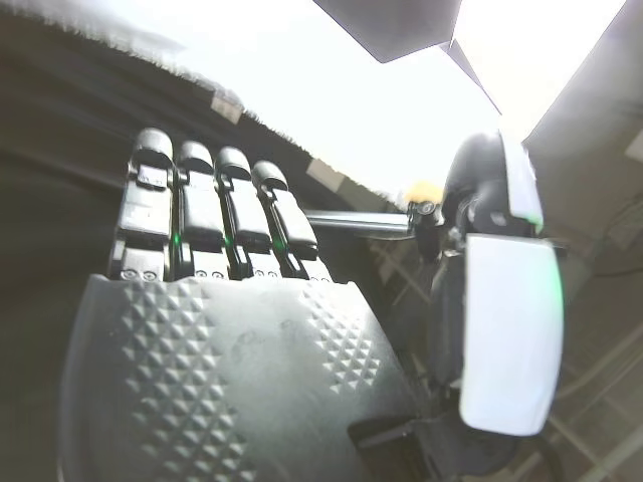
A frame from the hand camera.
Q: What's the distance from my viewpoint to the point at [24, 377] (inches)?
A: Approx. 15.2 in
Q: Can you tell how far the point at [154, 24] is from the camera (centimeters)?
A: Approx. 33.5 cm
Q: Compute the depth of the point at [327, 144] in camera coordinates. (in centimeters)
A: Approx. 47.6 cm
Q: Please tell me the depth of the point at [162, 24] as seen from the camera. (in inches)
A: Approx. 13.2 in
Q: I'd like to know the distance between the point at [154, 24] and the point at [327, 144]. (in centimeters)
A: Approx. 23.8 cm
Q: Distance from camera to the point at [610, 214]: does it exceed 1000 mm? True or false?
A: True
